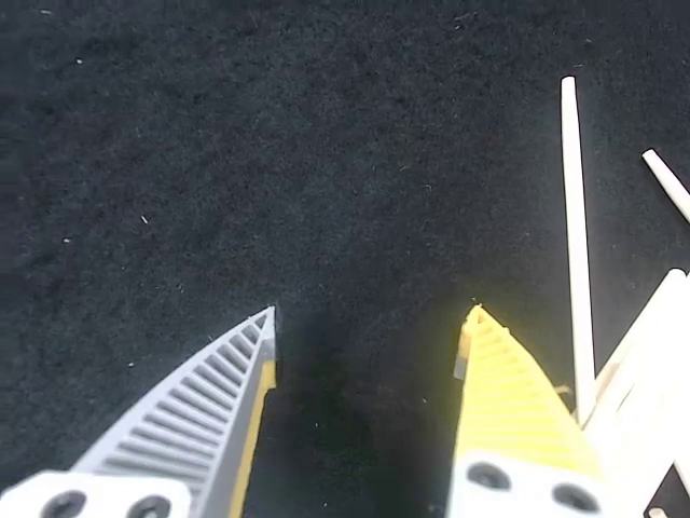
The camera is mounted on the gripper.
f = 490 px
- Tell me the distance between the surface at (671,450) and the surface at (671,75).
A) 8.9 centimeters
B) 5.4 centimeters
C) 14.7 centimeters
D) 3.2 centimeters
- C
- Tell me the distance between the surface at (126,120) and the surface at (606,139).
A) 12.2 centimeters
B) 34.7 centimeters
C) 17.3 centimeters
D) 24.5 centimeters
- C
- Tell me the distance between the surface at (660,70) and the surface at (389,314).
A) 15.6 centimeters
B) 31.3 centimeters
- A
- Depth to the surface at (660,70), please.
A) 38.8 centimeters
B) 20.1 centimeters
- B
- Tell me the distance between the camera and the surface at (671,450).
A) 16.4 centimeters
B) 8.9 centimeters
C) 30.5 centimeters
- A
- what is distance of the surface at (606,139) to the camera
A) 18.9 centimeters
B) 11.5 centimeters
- A
